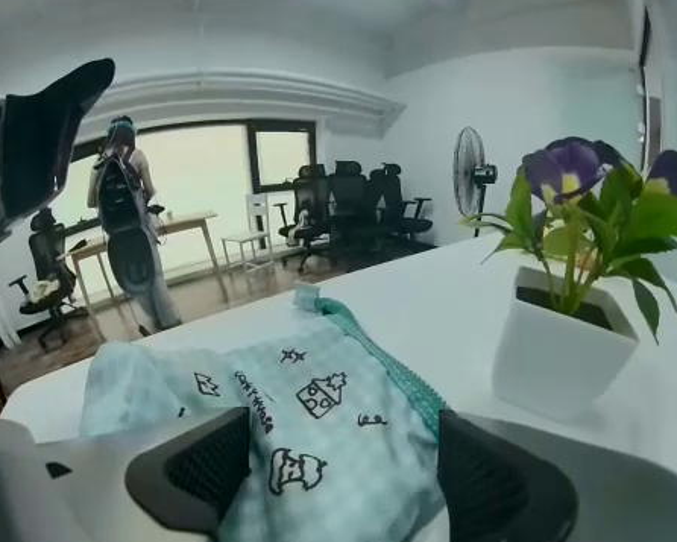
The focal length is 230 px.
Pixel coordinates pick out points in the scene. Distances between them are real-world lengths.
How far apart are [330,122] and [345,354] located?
3500 millimetres

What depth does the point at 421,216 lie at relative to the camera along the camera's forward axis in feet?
10.24

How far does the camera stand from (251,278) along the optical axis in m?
2.44

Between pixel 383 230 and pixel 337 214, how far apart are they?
0.56 meters

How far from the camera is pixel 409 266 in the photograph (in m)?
0.33

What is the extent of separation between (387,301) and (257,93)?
298.2 centimetres

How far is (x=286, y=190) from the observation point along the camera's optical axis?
3.06 meters

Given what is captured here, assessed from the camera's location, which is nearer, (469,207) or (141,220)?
(141,220)

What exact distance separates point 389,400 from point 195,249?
3.03 meters

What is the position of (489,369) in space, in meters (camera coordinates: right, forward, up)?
(0.105, 0.133, -0.066)

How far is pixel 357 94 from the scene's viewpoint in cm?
246.4

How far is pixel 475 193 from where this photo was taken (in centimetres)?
180.3

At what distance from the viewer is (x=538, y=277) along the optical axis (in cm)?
11.0

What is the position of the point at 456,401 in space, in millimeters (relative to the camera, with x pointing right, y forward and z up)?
(70, 113, -75)

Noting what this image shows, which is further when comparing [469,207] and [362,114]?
[362,114]

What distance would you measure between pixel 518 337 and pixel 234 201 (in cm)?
315.2

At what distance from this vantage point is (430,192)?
289.6cm

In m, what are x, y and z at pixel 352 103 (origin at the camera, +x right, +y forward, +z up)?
(0.191, 2.808, 2.272)

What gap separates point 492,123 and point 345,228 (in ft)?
6.47

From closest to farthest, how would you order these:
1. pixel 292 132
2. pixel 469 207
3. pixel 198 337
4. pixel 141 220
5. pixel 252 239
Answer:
pixel 198 337, pixel 141 220, pixel 469 207, pixel 252 239, pixel 292 132

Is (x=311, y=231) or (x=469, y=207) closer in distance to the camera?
(x=469, y=207)

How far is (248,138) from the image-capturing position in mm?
2572

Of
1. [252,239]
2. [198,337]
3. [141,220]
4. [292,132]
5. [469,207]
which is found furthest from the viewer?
[292,132]
